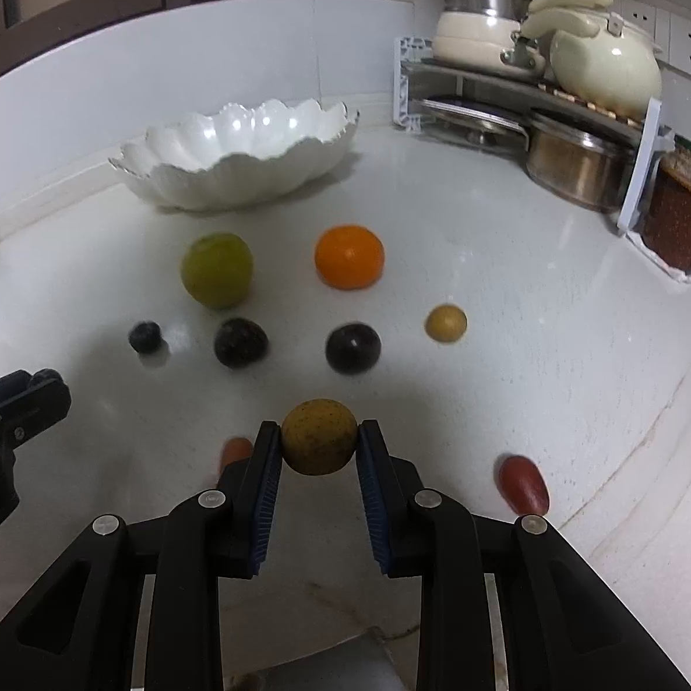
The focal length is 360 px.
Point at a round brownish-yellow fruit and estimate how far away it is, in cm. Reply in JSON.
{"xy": [321, 429], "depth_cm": 10.9}
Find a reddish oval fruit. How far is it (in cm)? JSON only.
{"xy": [522, 487], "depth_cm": 12.6}
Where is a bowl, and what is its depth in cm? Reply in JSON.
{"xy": [231, 158], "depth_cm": 25.0}
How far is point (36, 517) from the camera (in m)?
0.13
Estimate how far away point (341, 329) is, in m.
0.18
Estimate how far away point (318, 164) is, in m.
0.31
